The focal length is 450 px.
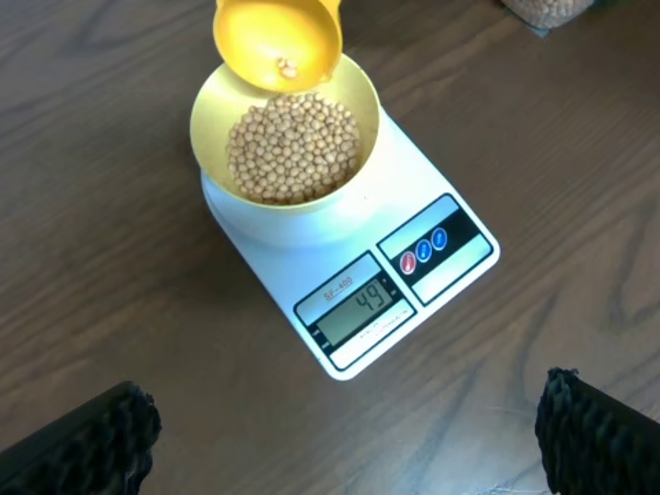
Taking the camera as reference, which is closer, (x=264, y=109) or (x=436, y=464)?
(x=436, y=464)

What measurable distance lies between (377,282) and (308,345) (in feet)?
0.22

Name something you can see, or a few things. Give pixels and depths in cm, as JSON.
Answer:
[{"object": "scoop", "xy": [278, 43], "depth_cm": 25.1}, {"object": "beans", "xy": [292, 143], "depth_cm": 30.8}, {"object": "bowl", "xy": [202, 127], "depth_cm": 28.8}, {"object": "scale", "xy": [388, 211], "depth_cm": 32.2}]

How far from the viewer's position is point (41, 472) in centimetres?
6.4

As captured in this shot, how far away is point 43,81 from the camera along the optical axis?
1.308ft

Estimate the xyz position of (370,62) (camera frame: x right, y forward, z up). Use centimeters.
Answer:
(3.6, 38.8, 16.1)

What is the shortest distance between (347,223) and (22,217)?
10.27 inches

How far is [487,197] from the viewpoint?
345mm

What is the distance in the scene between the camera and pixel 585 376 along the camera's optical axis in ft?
0.99

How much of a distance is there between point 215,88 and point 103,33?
0.655ft

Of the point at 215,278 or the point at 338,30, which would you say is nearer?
the point at 338,30

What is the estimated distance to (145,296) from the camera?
1.103 feet

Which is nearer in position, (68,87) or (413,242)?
(413,242)

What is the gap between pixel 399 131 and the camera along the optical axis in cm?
34.3

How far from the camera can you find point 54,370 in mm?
323

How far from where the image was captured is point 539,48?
384mm

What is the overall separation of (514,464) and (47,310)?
34.9 centimetres

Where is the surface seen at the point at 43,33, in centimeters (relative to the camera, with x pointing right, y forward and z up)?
(-26.2, 41.5, 19.6)
